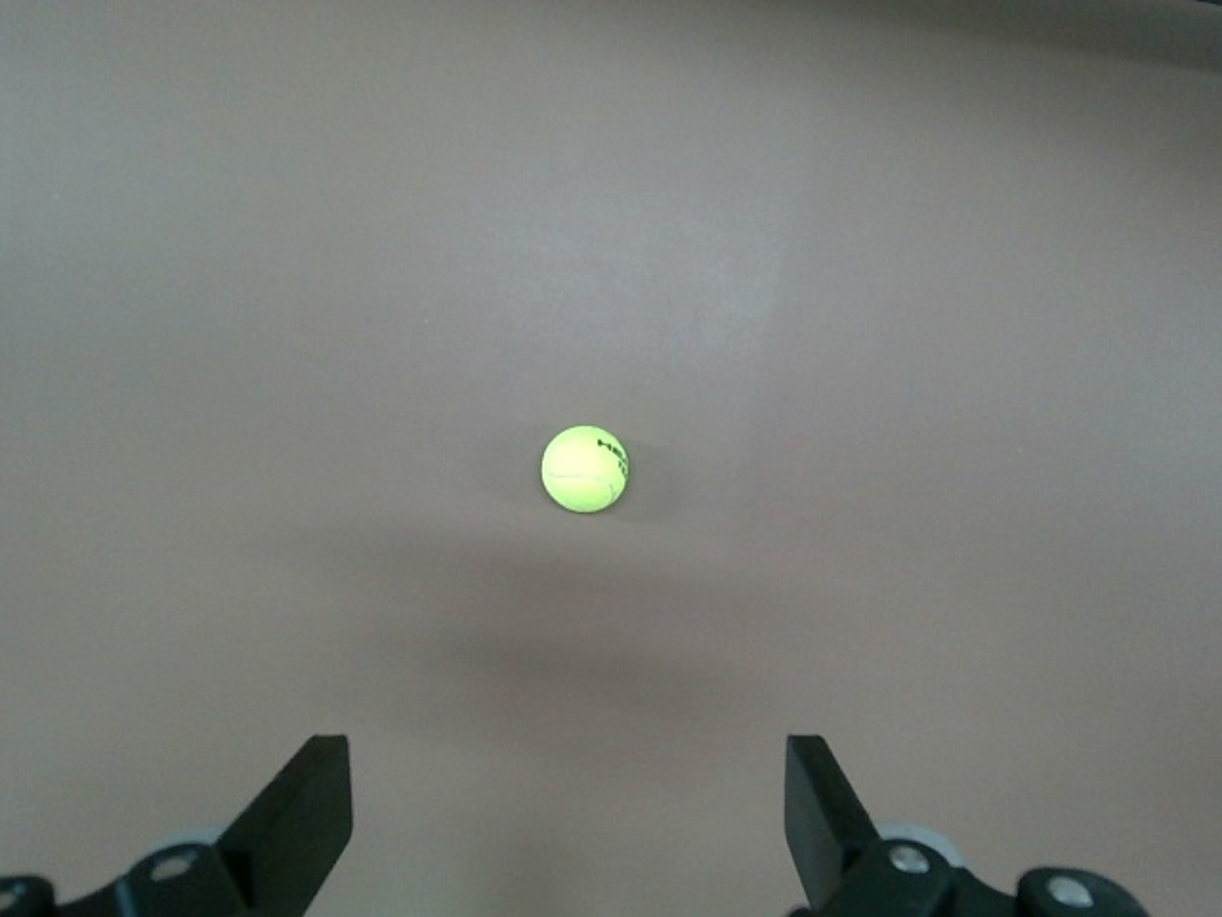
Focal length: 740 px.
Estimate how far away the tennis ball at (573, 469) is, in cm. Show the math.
Actual size: about 6.4 cm
Endpoints: (543, 469), (629, 469)
Size in pixels = 629 - 543 = 86 px
Distance from the camera = focal length * actual size / size in pixels = 740 * 6.4 / 86 = 55.1 cm
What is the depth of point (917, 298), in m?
0.586
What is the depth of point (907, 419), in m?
0.595
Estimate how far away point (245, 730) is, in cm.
62.5
